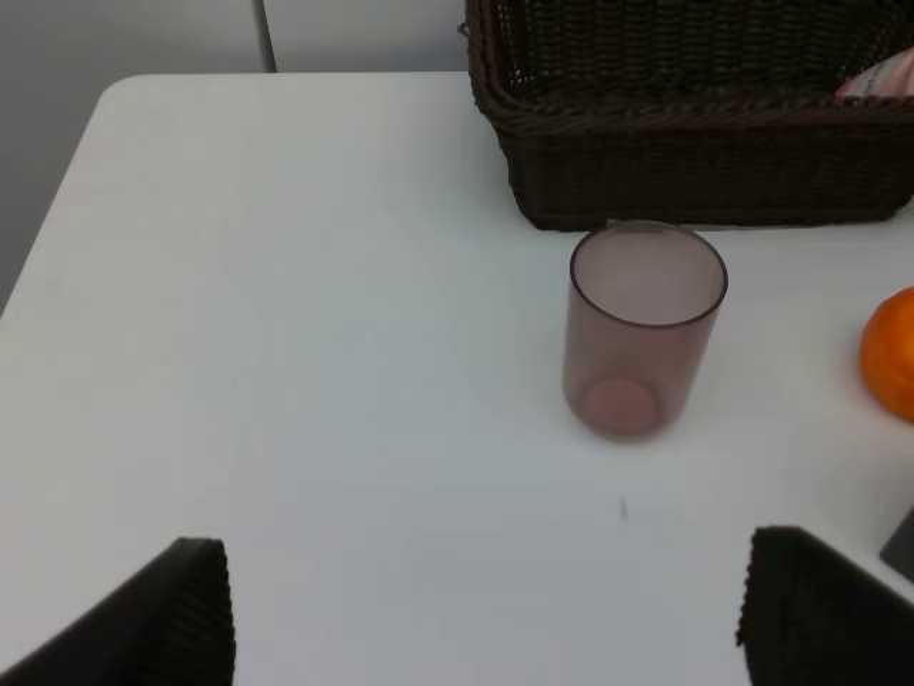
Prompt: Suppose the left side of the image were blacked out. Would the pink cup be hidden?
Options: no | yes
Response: no

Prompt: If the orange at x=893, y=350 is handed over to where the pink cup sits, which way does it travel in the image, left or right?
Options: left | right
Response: left

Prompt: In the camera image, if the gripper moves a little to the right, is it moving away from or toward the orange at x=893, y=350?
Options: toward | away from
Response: toward

